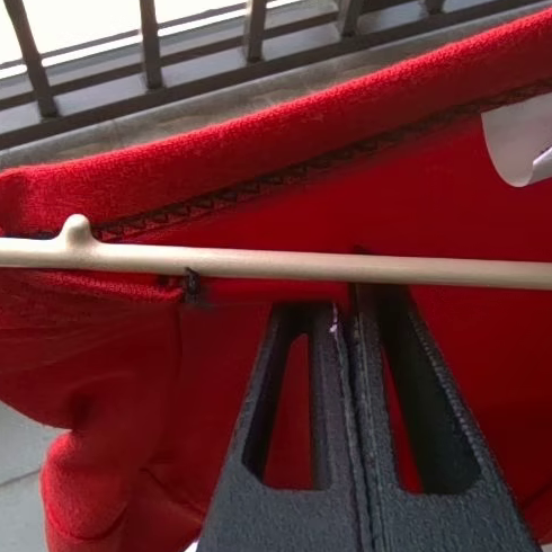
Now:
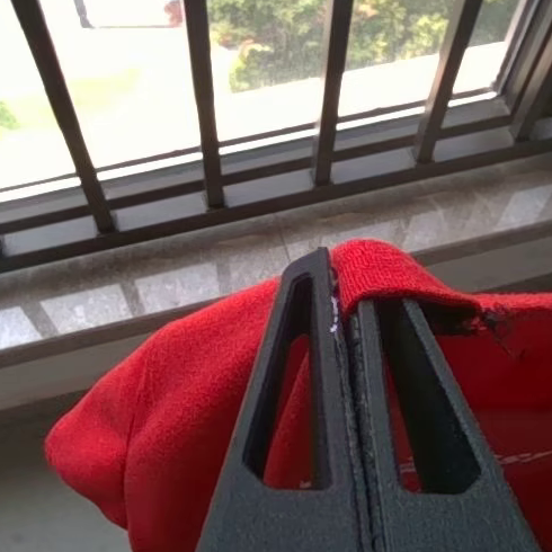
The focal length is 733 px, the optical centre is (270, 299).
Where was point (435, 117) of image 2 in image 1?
[257, 19]
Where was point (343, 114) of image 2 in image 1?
[166, 19]
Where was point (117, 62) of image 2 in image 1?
out of view
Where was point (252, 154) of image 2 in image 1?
[80, 64]
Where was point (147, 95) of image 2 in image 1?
out of view
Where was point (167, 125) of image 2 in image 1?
out of view
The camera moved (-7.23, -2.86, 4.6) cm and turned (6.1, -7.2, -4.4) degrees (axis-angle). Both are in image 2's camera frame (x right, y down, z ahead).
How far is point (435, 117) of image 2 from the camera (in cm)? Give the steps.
In image 1: (257, 19)
Lens distortion: small
Corrected for the turn = (257, 19) rotated by (-6.1, 7.2, 4.4) degrees = (366, 107)
Shift in x = 366 - 435 = -69 px
Pixels from centre = 366 - 270 = 96 px
Depth = (focal length · move right - pixels from centre · move ahead) / shift = (733 · (-7.23) - 96 · 4.6) / (-69) = (-5299.59 - 441.6) / (-69) = -5741.19 / (-69) = 83.2 cm
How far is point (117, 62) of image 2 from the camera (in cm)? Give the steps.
In image 1: out of view, so can't triangulate
Depth ≈ 70.4 cm
